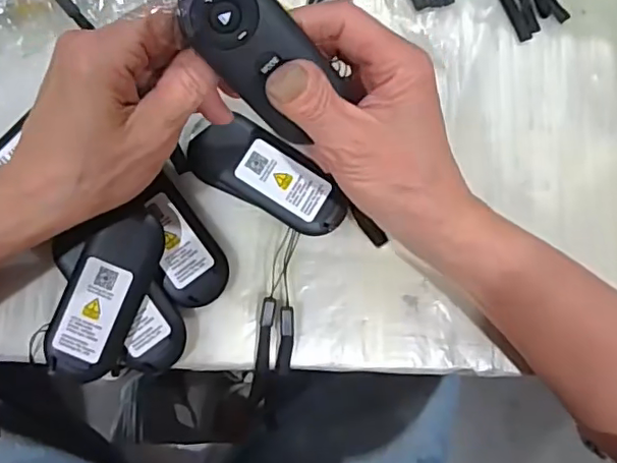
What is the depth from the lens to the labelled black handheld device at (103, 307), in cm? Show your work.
Edges: (143, 212), (72, 377)
Actual size across the line of sight ≈ 9.5 cm
Size in the image = √((143 − 72)² + (377 − 212)²) = 180 px
Focal length ≈ 580 px
Depth = focal length × actual size ÷ size in the image = 580 × 9.5 ÷ 180 = 30.6 cm
